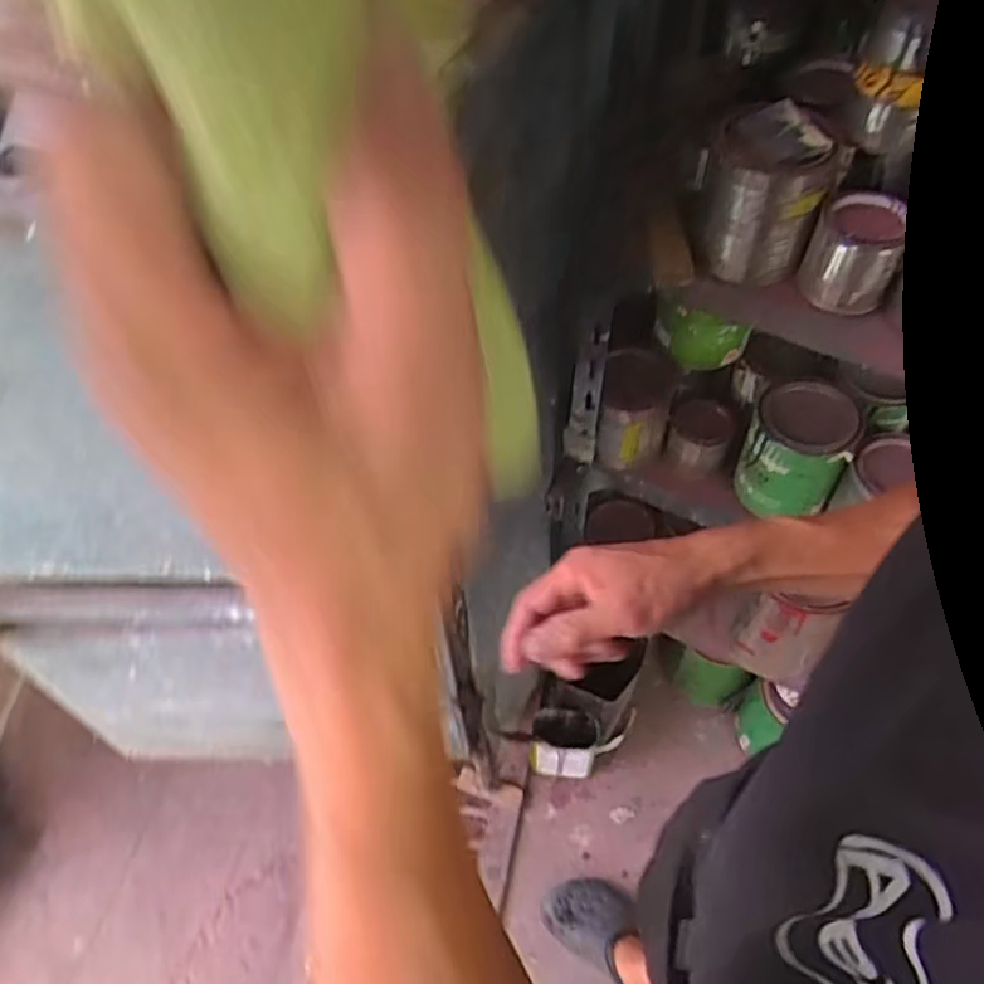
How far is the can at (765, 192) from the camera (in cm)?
68.8
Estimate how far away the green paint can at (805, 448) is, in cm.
90.0
